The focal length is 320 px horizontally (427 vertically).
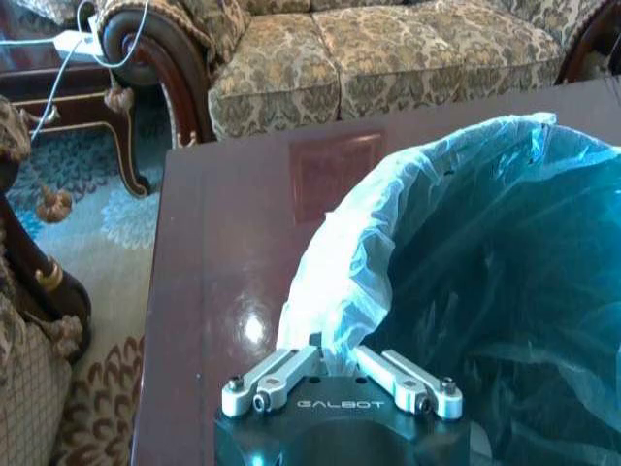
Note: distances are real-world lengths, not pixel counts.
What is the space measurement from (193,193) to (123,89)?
0.680 metres

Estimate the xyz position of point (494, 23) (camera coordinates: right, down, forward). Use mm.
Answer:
(872, -764, 1520)

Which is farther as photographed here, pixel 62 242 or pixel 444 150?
pixel 62 242

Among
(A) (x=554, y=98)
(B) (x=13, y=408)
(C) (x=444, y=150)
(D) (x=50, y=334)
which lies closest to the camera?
(C) (x=444, y=150)

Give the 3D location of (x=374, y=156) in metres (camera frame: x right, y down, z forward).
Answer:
(0.154, -0.151, 0.815)

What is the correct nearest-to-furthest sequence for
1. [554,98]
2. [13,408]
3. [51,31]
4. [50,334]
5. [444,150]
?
[444,150] → [13,408] → [50,334] → [554,98] → [51,31]

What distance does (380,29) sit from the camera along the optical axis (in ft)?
4.768

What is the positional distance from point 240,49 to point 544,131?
130.4cm

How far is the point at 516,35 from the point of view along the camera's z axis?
144.5cm

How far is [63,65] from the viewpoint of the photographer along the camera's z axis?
114.8 cm

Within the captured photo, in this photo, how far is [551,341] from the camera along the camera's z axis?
273mm

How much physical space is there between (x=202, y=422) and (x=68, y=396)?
837 mm

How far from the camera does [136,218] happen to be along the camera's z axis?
1416 millimetres

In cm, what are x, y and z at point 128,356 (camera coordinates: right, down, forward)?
(-64.0, 31.6, 108.1)

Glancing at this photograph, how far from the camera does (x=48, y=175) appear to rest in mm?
1564

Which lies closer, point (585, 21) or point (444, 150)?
point (444, 150)

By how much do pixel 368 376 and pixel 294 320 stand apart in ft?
0.265

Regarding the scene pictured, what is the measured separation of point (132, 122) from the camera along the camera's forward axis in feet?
4.225

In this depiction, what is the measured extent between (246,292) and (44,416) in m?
0.678

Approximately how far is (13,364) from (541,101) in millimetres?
1543

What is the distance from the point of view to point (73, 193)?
1500mm

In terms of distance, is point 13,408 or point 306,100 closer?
point 13,408

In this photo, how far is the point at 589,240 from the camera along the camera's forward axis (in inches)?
9.54
